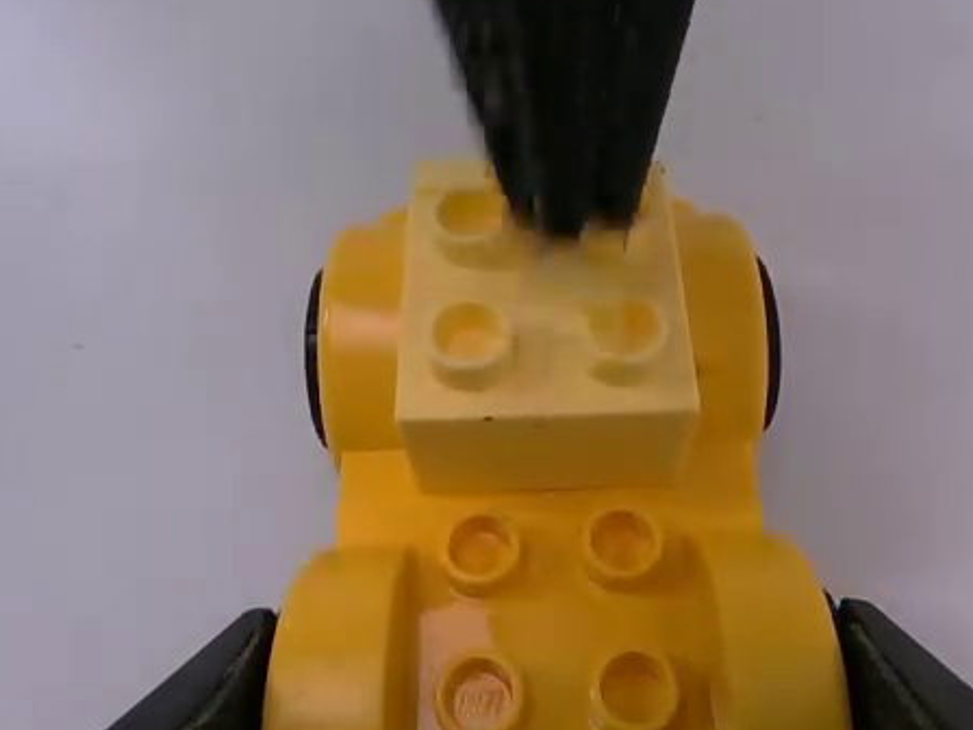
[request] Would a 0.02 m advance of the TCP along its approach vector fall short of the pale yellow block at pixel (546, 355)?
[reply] No.
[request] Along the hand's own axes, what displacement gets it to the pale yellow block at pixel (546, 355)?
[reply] 0.002 m to the left, then 0.034 m up, then 0.008 m forward.
